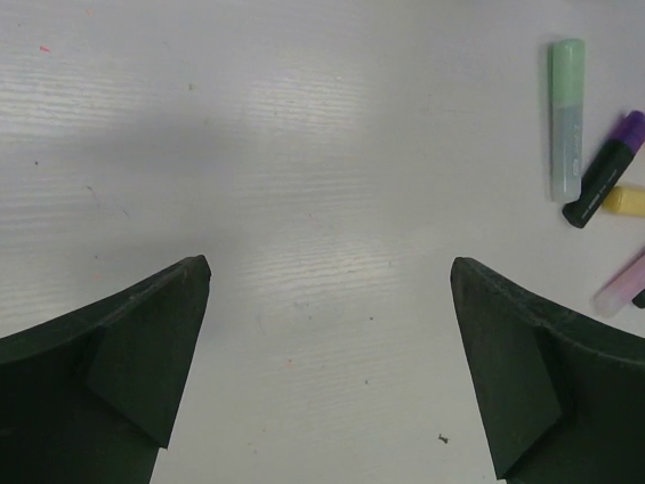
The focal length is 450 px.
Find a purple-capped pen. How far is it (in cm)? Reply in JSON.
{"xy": [631, 132], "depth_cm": 35.3}
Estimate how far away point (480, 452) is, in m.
0.36
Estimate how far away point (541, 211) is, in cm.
34.3
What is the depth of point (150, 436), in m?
0.11
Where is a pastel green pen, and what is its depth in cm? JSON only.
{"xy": [567, 53], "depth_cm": 30.6}
